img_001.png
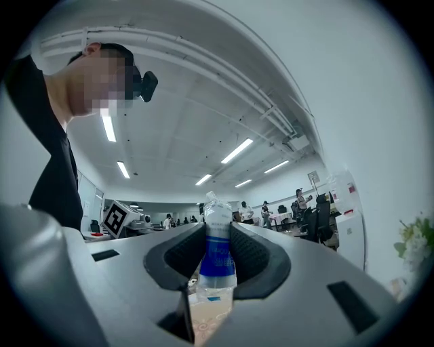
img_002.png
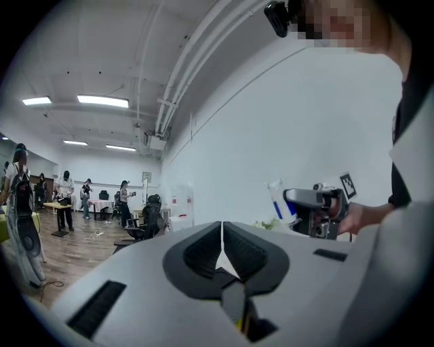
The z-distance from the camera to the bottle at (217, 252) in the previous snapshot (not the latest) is ten centimetres.
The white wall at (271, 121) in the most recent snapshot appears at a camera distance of sixty centimetres.
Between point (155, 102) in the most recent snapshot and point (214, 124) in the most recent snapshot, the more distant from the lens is point (155, 102) in the most recent snapshot.
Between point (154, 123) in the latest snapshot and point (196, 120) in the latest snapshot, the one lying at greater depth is point (154, 123) in the latest snapshot.
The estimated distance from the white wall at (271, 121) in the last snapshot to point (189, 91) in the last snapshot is two hundred thirty-eight centimetres.
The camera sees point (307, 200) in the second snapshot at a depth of thirteen centimetres.
